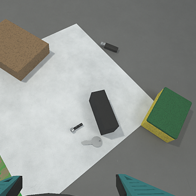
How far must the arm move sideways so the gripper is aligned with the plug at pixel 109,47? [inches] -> Right by 3.2 inches.
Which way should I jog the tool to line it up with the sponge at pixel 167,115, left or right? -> Right.
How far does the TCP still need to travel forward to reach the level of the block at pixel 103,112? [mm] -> 199 millimeters.
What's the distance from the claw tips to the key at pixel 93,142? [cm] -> 21.0 centimeters.
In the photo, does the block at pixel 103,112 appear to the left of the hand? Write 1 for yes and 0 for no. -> 0
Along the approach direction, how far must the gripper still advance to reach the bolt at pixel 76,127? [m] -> 0.211 meters.
